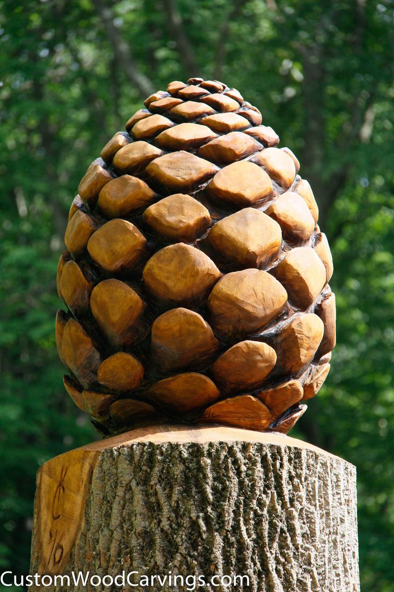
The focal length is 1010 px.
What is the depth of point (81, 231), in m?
1.590
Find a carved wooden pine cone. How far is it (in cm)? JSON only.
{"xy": [195, 271], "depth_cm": 147.4}
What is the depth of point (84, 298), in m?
1.565
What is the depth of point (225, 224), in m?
1.490
